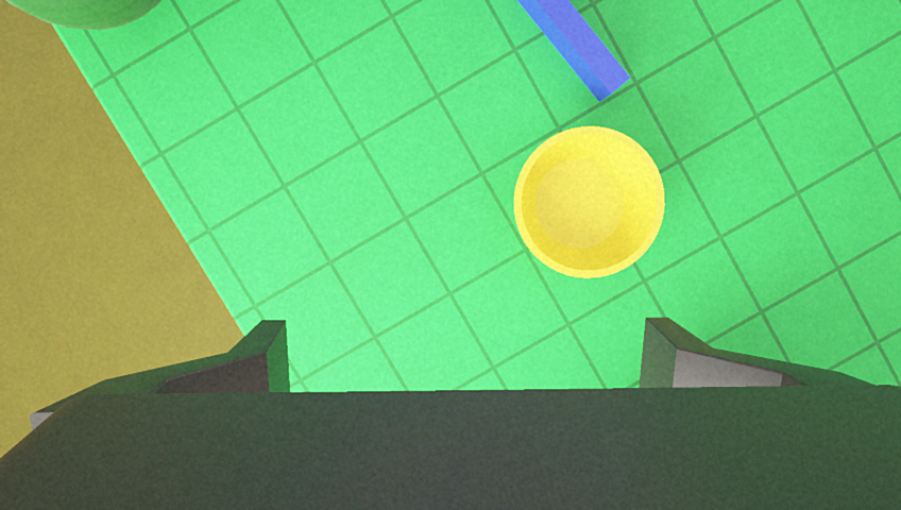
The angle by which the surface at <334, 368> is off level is 0 deg.
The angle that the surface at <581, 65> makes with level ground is 89 deg.
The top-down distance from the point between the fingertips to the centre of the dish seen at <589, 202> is 2.4 in.
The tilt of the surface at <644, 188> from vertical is 25 deg.
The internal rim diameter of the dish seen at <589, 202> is 2.0 in.
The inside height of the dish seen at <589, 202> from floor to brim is 0.6 in.
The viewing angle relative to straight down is 4 deg.
